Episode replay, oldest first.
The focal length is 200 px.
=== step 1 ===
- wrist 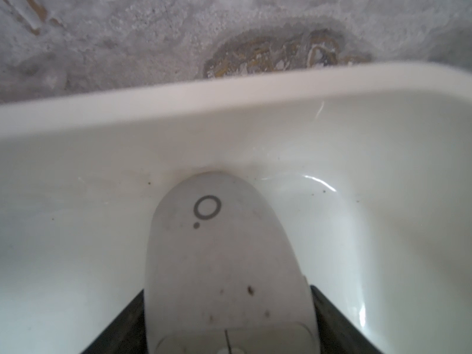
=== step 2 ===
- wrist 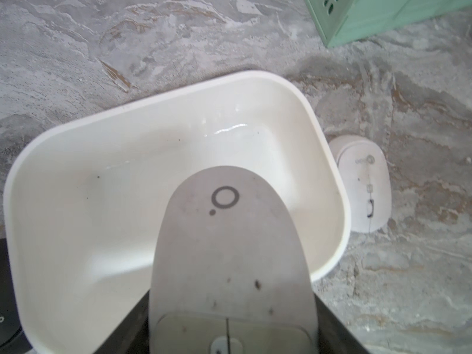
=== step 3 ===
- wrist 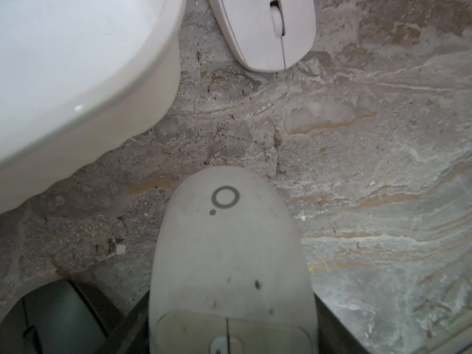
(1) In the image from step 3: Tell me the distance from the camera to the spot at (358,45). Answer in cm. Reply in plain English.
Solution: The picture puts the spot at (358,45) at a depth of 14.7 centimetres.
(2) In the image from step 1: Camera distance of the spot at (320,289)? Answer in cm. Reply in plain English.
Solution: Relative to the camera, the spot at (320,289) sits at a depth of 10.5 centimetres.
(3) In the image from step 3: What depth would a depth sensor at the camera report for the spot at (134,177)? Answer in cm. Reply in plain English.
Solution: Relative to the camera, the spot at (134,177) sits at a depth of 11.9 centimetres.
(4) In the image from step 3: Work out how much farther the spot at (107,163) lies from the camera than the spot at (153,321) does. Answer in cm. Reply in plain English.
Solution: The additional distance from the camera to the spot at (107,163), beyond the spot at (153,321), is 5.8 centimetres.
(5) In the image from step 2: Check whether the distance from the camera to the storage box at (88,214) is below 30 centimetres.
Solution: Yep.
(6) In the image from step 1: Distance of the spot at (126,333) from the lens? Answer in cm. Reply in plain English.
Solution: The distance between the camera and the spot at (126,333) comes out to 6.3 centimetres.
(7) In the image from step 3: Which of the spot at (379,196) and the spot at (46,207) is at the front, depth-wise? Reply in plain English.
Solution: Comparing the spot at (379,196) with the spot at (46,207), the nearer to the camera is the spot at (46,207).
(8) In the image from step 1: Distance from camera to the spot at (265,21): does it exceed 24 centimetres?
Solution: Nope.
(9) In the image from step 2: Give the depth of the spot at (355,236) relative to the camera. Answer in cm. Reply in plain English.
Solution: The z-distance from the camera to the spot at (355,236) is 22.1 centimetres.
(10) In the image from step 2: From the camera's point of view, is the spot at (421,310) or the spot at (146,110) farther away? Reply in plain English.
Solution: Between the spot at (421,310) and the spot at (146,110), the one that lies farther from the camera is the spot at (421,310).
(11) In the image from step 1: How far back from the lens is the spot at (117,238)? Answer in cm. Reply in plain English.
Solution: The picture puts the spot at (117,238) at a depth of 9.2 centimetres.
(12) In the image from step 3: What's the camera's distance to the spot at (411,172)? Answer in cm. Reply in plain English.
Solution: The camera sees the spot at (411,172) at a depth of 14.8 centimetres.
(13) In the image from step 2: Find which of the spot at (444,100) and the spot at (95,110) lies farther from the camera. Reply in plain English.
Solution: Comparing the spot at (444,100) with the spot at (95,110), the object at greater depth is the spot at (444,100).
